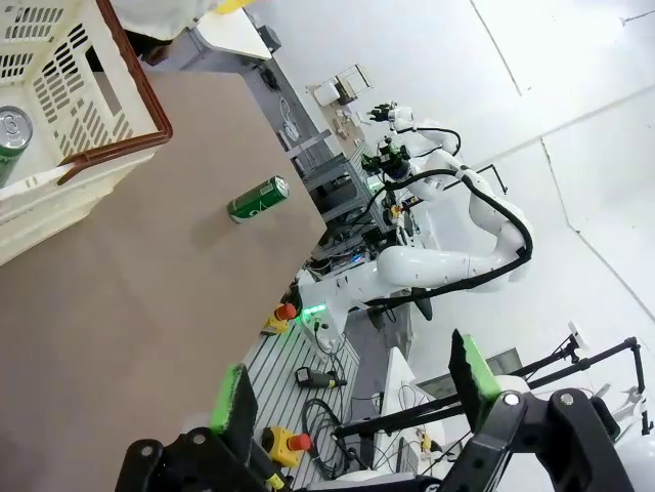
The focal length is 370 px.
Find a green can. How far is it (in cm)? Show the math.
Location: (271, 192)
Endpoints: (230, 214), (287, 183)
Apparent span = sqrt((287 - 230)^2 + (214 - 183)^2) = 65 px
Real span ≈ 13.9 cm
Distance from the camera = focal length * real span / apparent span = 370 * 13.9 / 65 = 79.1 cm
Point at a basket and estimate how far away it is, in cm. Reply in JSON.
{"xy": [92, 118], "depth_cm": 37.4}
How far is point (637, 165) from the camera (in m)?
3.716
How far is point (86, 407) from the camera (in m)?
0.344
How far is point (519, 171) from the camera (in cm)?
426.4
